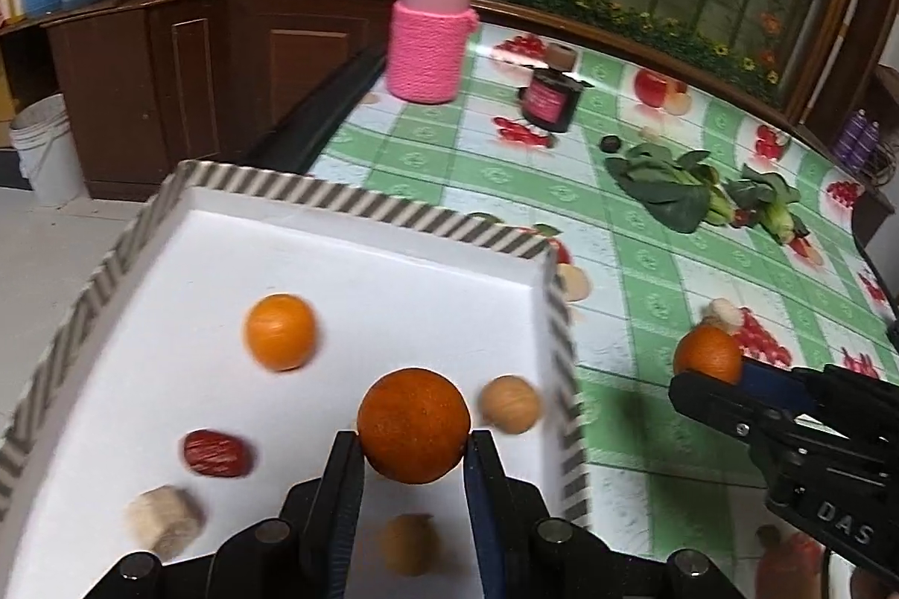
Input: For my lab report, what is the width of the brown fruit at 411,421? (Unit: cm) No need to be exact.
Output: 3 centimeters.
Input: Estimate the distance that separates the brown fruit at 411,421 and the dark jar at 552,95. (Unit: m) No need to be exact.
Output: 0.42 meters.
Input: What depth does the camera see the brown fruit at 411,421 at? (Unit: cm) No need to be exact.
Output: 11 centimeters.
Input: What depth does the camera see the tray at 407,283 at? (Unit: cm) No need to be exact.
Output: 26 centimeters.
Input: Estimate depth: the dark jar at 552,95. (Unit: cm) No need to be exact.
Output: 41 centimeters.
